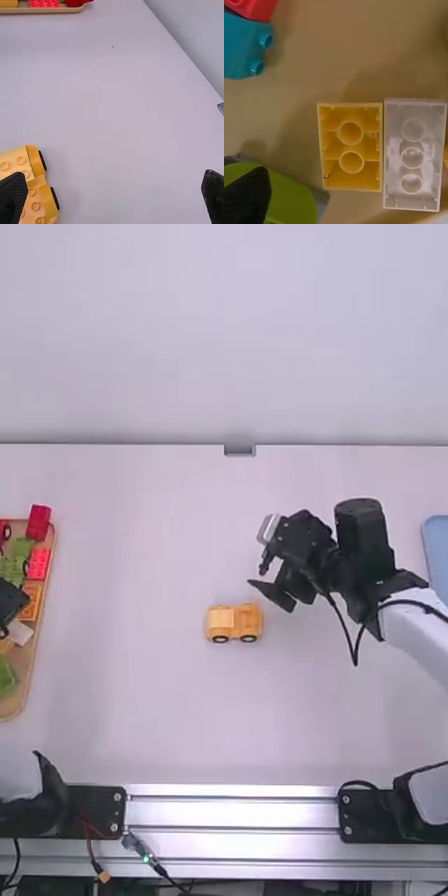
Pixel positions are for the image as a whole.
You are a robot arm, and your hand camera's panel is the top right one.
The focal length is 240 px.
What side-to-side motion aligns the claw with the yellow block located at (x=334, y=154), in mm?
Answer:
Close to 16 mm left.
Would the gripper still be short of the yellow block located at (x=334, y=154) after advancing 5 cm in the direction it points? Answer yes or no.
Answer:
No
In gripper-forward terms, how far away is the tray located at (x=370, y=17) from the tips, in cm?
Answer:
Roughly 6.3 cm ahead of the tips.
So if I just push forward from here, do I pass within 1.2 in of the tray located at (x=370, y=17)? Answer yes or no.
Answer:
No
